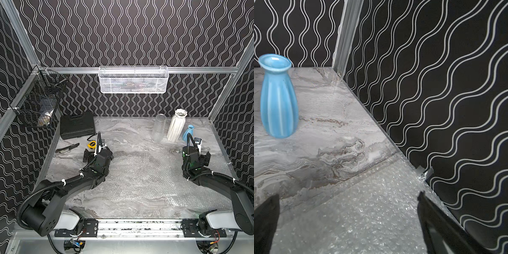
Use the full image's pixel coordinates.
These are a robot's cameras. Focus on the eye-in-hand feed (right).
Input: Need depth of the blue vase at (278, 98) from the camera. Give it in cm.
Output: 17.3 cm
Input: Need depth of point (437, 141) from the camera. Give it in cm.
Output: 31.1 cm
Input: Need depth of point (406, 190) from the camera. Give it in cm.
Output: 28.4 cm
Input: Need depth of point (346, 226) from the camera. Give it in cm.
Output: 19.7 cm
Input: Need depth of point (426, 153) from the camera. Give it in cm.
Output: 33.2 cm
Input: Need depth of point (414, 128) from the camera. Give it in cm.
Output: 34.1 cm
